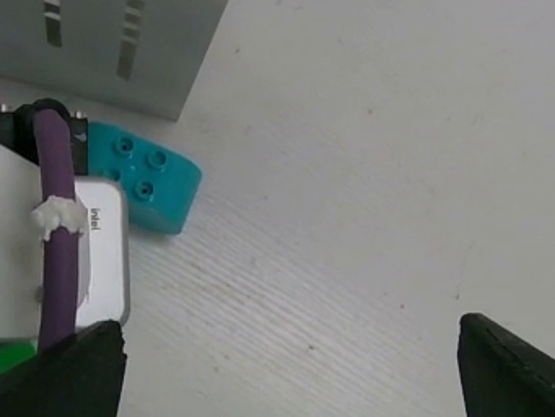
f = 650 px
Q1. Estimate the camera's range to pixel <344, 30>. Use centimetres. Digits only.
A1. 40.3

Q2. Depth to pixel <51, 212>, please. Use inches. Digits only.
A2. 5.9

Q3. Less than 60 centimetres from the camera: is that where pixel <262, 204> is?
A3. yes

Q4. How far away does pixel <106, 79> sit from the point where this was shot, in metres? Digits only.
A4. 0.318

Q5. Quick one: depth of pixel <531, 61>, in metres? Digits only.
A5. 0.444

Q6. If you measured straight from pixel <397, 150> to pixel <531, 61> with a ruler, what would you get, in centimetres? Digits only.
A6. 13.3

